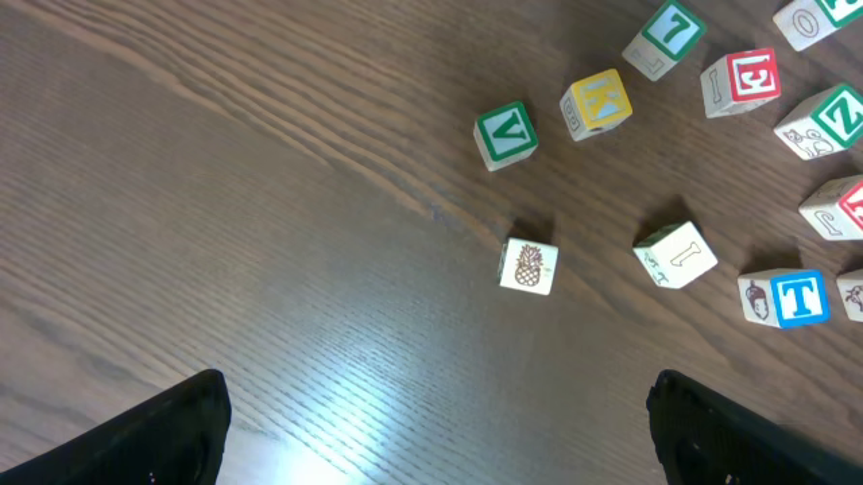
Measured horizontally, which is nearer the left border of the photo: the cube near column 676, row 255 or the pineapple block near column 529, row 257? The pineapple block
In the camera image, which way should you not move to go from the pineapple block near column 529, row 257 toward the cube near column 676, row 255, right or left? Left
